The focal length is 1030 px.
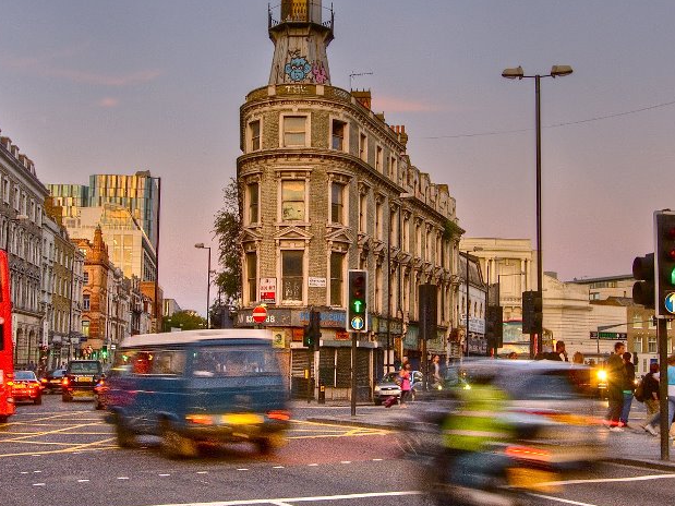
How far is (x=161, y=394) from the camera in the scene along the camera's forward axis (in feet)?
54.3

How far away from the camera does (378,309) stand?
186 feet

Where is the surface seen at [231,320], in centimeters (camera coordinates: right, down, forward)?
(-625, 397, 6130)

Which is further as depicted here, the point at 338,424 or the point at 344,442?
the point at 338,424

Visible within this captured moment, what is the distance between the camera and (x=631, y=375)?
21.8m

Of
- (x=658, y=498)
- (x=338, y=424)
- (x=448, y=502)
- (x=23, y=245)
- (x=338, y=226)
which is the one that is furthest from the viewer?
(x=23, y=245)

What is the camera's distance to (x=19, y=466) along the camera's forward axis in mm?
15158

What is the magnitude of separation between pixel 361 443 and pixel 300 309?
3080 centimetres

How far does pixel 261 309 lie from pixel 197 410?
2027cm

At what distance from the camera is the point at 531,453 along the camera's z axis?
31.0 ft

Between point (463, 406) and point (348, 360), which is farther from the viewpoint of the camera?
point (348, 360)

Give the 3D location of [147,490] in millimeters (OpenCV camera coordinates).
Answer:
(-2217, 2776, 12199)

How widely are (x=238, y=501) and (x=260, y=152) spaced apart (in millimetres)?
40481

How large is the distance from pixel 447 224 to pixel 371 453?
56.8 meters

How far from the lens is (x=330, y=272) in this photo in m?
50.8

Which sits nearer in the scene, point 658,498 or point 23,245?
point 658,498

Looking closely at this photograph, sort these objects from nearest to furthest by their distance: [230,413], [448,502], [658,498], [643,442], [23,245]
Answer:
[448,502]
[658,498]
[230,413]
[643,442]
[23,245]

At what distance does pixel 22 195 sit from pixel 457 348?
3353 cm

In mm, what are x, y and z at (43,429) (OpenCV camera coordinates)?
(-6687, 4002, 23786)

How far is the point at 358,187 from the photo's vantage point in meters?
53.5

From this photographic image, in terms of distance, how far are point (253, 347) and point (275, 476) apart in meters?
3.80

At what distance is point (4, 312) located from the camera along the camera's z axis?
25.5 meters

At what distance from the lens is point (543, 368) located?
1017 centimetres
